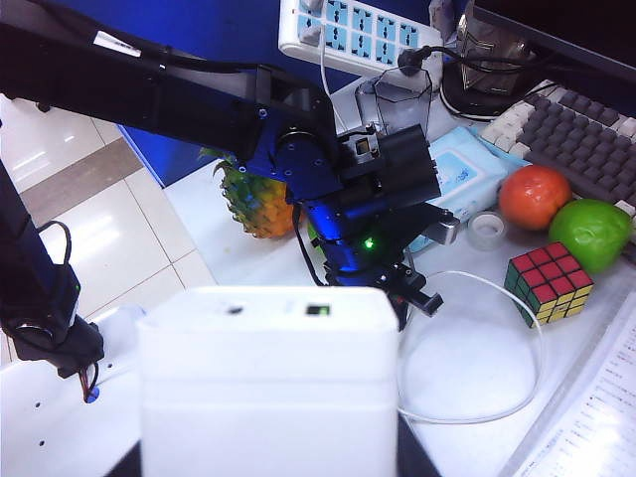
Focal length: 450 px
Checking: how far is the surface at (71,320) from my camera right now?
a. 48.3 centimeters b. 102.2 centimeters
a
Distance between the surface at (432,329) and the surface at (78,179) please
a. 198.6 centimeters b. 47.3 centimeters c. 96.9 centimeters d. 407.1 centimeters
a
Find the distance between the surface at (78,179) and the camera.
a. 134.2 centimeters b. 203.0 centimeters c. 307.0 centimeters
b
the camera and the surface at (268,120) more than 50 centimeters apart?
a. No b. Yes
a
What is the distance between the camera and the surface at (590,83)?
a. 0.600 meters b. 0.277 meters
a
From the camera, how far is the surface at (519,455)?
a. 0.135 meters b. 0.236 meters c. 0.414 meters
c
